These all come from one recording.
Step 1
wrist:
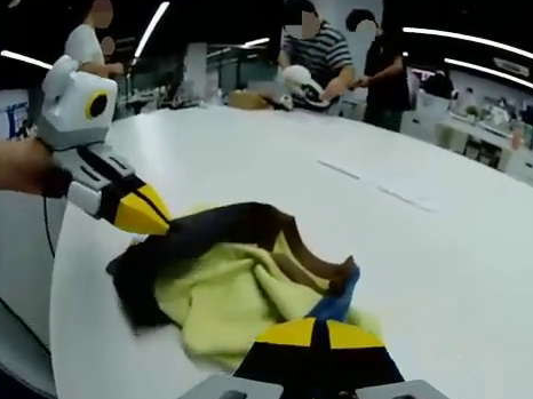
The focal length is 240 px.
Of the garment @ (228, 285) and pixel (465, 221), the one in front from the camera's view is the garment @ (228, 285).
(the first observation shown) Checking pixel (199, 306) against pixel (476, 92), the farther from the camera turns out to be pixel (476, 92).
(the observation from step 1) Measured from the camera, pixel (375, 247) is 10.7 inches away.
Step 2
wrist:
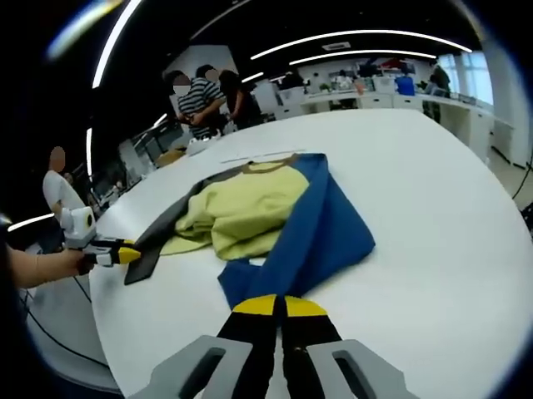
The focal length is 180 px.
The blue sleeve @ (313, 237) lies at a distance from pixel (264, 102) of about 100.7 inches.
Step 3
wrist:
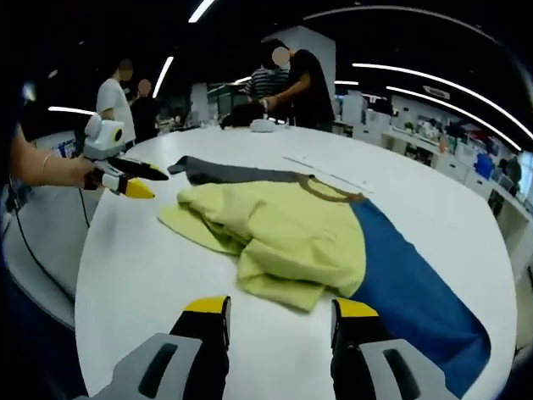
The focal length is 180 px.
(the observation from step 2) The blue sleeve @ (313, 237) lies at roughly 5.7 inches from the camera.
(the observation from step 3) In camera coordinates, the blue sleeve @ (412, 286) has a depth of 5.3 inches.
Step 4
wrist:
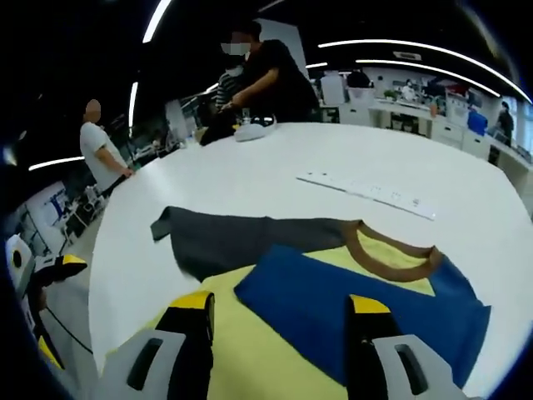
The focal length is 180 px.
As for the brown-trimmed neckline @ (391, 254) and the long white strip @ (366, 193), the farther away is the long white strip.
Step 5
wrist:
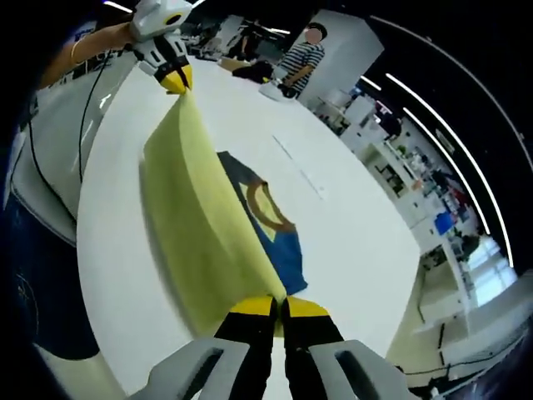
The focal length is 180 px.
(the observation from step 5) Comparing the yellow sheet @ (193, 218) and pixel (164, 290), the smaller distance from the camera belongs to the yellow sheet @ (193, 218).
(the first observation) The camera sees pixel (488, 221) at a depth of 11.6 inches.
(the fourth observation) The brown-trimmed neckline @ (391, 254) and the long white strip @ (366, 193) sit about 5.7 inches from each other.
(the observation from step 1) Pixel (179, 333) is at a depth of 7.3 inches.
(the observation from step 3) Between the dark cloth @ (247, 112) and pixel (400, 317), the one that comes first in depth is pixel (400, 317).
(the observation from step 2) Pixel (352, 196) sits 8.3 inches from the camera.
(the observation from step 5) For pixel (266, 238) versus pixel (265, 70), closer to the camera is pixel (266, 238).
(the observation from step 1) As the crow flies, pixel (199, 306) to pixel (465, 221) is 15.9 inches.
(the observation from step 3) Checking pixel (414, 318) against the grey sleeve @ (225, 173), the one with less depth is pixel (414, 318).
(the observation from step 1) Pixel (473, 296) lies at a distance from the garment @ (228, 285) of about 10.4 inches.
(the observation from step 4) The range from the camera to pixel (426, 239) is 7.1 inches.
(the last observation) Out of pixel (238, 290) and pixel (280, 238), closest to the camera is pixel (238, 290).
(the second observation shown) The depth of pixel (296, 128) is 23.6 inches.
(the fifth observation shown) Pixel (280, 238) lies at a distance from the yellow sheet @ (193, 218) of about 8.0 inches.
